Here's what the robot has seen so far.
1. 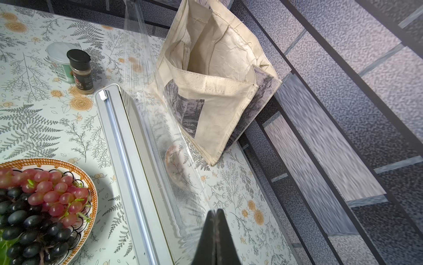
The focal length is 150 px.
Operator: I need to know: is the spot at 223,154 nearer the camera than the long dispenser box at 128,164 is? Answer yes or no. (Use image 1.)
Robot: no
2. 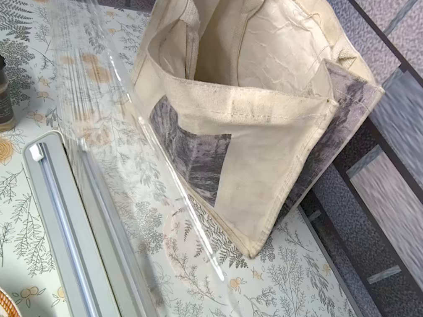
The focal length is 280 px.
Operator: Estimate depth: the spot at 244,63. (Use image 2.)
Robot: It's roughly 50 centimeters from the lens.
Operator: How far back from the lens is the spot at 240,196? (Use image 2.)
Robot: Depth: 39 centimeters.
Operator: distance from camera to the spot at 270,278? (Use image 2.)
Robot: Around 45 centimeters.
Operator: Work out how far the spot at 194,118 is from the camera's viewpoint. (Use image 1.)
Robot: The spot at 194,118 sits about 37 centimeters away.
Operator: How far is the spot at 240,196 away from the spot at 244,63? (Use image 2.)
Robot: That's roughly 23 centimeters.
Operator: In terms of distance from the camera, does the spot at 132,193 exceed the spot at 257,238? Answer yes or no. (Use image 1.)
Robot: no
